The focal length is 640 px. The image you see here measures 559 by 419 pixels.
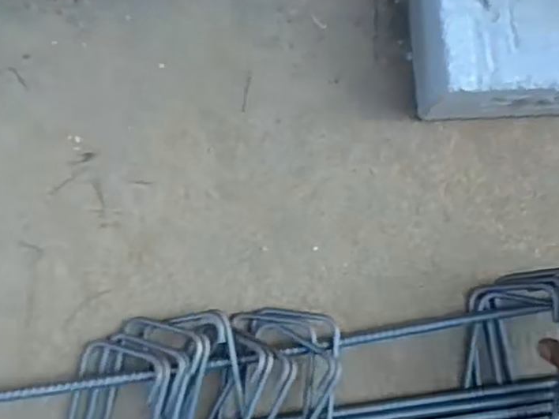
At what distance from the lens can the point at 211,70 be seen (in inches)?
21.64

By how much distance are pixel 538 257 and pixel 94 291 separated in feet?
1.233

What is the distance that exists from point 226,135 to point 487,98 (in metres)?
0.213

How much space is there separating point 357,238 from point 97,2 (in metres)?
0.294

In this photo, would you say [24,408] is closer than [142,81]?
Yes

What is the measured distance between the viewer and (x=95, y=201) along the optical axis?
1.727 ft

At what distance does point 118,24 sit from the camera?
1.814 ft

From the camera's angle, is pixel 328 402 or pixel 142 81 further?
pixel 142 81

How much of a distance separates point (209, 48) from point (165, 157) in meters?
0.100

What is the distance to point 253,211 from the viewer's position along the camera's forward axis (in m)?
0.535

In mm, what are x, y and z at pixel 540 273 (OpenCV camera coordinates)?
(211, 53, 507)

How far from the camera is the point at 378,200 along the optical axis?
0.543 metres

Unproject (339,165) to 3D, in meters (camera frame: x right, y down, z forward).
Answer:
(0.052, -0.036, 0.546)

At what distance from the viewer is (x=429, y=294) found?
0.536 m

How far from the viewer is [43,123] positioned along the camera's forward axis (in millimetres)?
532

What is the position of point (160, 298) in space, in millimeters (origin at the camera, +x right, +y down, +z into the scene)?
(-98, 75, 521)

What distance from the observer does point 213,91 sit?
0.548 metres

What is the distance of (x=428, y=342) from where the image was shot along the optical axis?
1.723 feet

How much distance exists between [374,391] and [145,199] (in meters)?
0.249

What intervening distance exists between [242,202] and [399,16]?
0.690 feet
